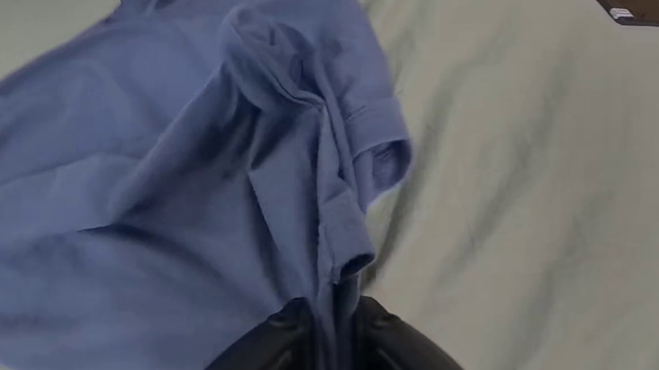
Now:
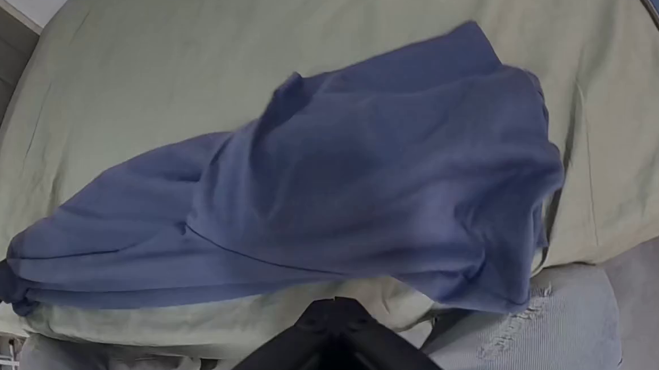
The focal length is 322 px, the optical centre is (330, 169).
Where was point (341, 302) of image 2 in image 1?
on the gripper
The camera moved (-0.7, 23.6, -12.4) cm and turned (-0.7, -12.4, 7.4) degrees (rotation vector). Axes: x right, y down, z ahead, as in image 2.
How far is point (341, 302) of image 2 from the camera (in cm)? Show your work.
In image 1: it moves with the camera, so can't triangulate
Depth by eye ≈ 10.4 cm
